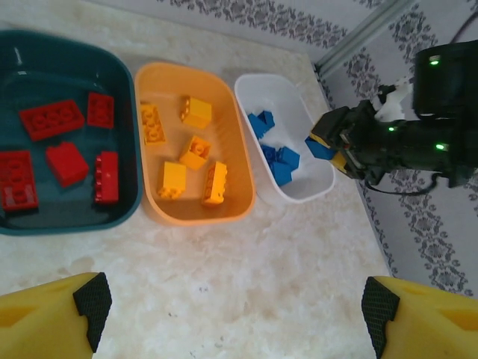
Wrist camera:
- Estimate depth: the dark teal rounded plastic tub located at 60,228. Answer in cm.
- 29.1 centimetres.
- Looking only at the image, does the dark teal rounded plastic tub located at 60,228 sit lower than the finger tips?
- No.
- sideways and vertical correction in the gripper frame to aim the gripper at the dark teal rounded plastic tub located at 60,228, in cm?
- 17.6 centimetres to the left / 9.7 centimetres down.
